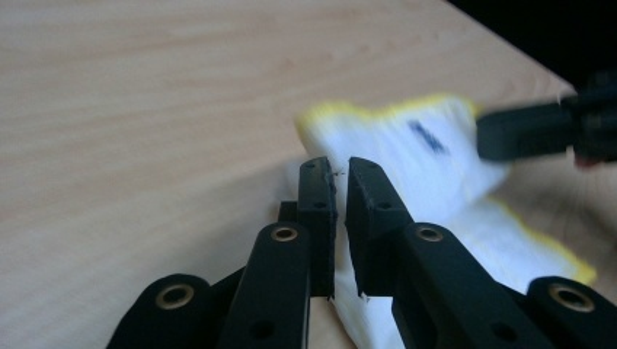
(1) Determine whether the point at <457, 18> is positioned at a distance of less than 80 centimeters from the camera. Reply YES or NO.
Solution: YES.
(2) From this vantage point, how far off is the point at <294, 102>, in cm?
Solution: Looks like 22.6 centimeters.
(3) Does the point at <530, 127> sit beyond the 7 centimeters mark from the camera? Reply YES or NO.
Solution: YES.
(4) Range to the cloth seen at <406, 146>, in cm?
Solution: About 14.8 centimeters from the camera.
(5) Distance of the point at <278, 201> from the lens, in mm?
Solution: Looks like 172 millimeters.
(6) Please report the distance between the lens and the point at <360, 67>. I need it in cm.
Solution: It's about 27.8 centimeters away.
